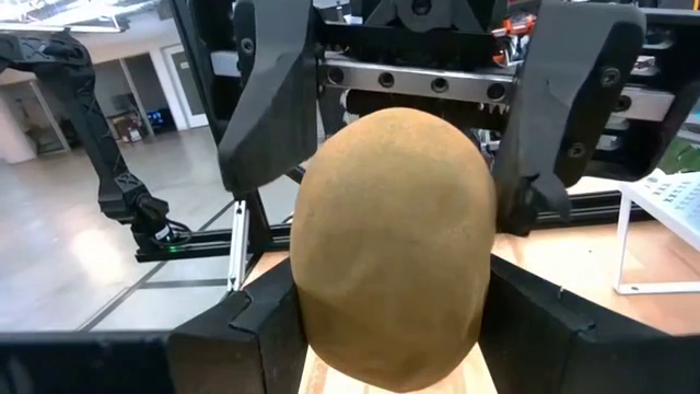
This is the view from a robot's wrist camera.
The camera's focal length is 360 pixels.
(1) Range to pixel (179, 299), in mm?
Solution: 2085 mm
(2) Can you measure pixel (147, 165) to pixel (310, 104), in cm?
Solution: 492.3 cm
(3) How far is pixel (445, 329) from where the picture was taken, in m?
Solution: 0.067 m
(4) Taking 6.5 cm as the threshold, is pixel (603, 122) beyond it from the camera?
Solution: yep
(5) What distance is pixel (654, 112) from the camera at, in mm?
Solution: 115 mm
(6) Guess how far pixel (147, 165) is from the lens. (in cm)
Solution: 433.8 cm
